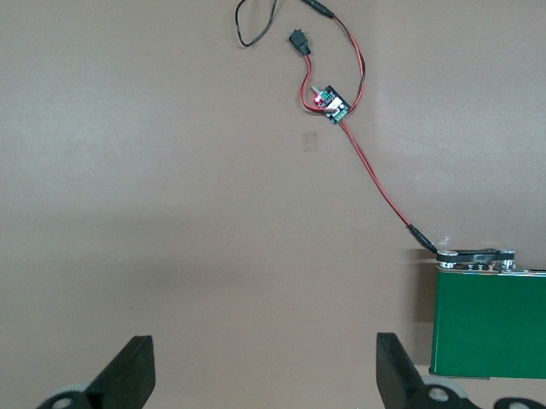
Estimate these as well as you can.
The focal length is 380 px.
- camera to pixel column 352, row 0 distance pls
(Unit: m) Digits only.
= 0.546
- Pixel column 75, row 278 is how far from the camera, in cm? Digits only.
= 61.1
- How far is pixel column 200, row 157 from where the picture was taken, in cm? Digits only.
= 58.1
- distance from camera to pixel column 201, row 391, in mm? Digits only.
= 618
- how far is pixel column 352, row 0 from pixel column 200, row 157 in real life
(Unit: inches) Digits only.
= 12.8
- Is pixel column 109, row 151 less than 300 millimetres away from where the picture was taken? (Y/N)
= N
